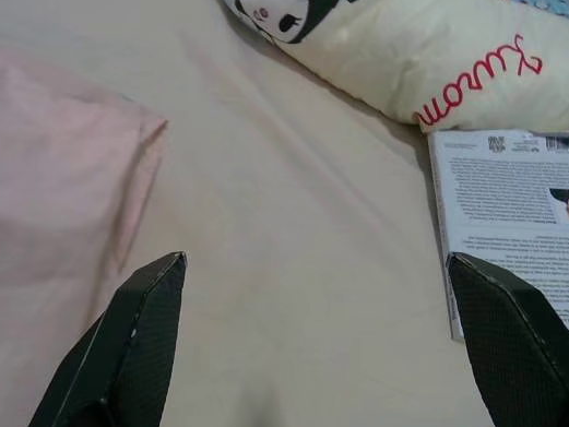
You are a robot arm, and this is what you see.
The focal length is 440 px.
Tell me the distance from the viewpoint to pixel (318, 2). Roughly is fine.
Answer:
about 18 in
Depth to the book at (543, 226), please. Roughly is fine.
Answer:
about 15 in
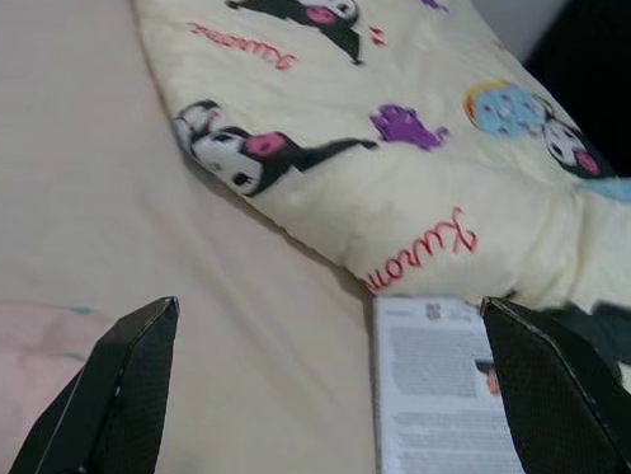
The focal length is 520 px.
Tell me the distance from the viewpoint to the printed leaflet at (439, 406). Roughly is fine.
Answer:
about 20 in
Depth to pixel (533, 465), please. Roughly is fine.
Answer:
about 4 in
